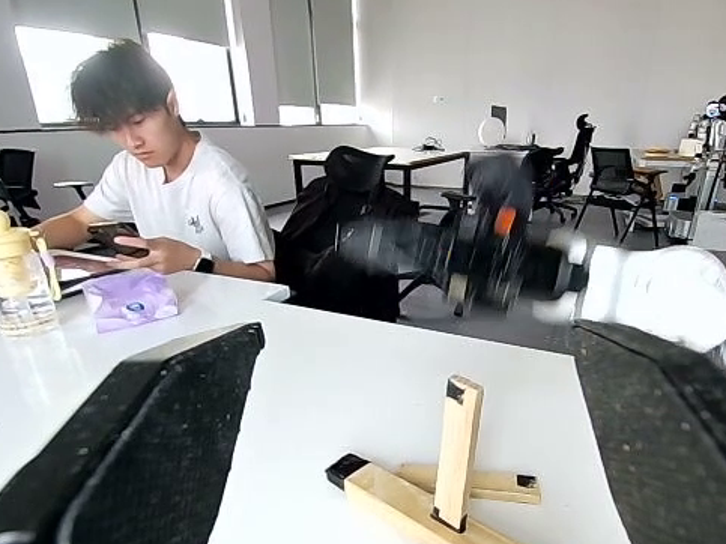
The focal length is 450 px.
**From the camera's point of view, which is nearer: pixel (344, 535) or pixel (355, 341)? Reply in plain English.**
Looks like pixel (344, 535).

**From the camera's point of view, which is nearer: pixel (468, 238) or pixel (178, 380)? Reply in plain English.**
Looks like pixel (178, 380).

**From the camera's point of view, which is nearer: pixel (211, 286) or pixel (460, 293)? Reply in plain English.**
Looks like pixel (460, 293).

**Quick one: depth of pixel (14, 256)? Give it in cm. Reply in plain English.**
The camera is 69.5 cm from pixel (14, 256).

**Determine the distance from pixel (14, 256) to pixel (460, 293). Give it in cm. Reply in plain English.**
Close to 69.9 cm.

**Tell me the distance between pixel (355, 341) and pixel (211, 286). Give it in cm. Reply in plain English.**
37.3 cm

